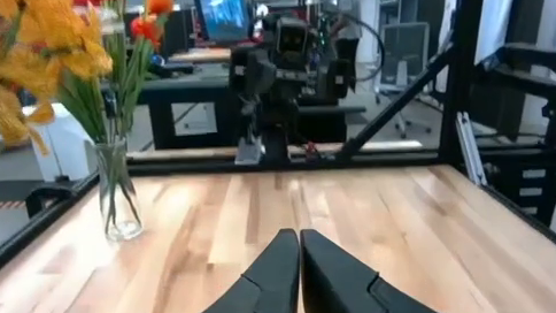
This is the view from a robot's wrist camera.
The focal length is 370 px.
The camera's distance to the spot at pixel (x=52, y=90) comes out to 173 mm.
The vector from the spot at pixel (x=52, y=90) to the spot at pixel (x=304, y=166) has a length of 624 mm.
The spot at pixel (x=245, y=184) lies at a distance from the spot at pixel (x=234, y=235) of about 187 mm.
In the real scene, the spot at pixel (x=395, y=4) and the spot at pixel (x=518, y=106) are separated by 1646 mm, point to point.
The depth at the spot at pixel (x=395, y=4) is 4164 mm.
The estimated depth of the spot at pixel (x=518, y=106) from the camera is 3552 mm.
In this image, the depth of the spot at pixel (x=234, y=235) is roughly 533 mm.
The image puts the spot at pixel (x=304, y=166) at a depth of 773 mm.
